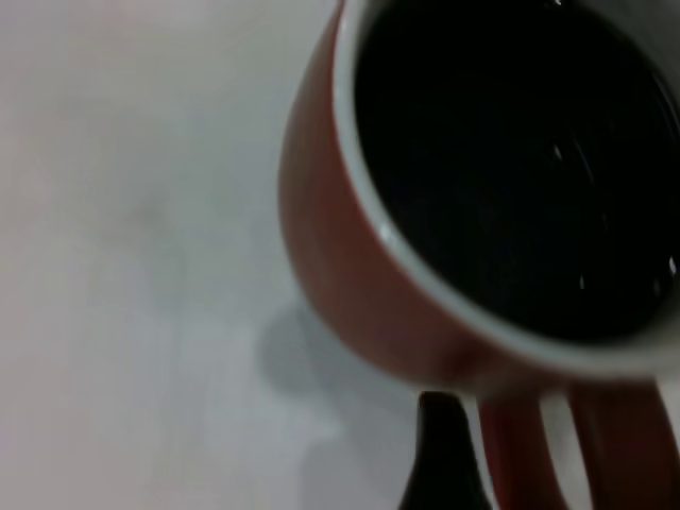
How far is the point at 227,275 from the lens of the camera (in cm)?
19.2

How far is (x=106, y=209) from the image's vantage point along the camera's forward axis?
0.191 meters

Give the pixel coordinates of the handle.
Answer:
(521, 446)

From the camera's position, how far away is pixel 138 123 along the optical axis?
0.195 meters

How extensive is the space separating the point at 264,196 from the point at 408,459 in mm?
90

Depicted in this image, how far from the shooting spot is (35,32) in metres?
0.196

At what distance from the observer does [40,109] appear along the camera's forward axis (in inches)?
7.58

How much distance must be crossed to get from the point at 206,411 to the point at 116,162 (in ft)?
0.257

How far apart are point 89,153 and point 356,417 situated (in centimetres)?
11.1

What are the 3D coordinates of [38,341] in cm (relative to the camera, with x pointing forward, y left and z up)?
(18.4, 8.3, -2.3)

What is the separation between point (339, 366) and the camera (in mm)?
192

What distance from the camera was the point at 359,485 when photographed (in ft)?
0.618

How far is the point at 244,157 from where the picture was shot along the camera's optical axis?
0.648 feet

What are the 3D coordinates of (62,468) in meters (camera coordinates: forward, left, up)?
(0.180, 0.075, -0.057)

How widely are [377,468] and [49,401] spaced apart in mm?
95
